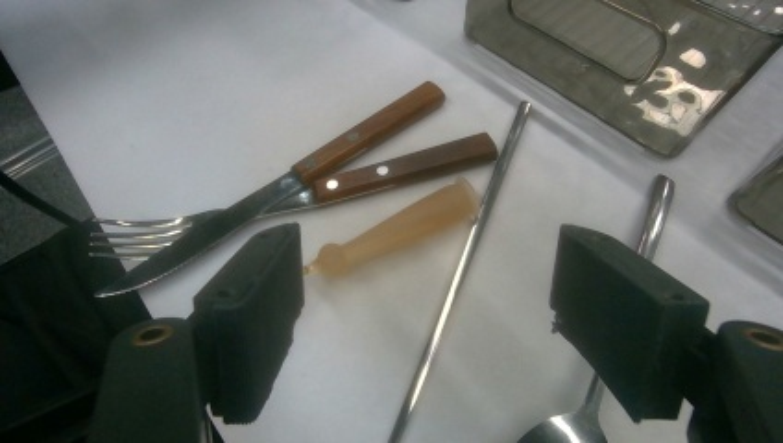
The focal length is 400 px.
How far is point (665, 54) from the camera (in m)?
0.175
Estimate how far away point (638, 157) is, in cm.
21.5
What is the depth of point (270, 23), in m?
0.286
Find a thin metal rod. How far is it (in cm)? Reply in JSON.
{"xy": [512, 141], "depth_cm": 22.3}
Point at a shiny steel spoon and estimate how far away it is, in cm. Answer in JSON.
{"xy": [564, 425], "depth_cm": 14.0}
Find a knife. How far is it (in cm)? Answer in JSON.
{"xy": [420, 102], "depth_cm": 22.9}
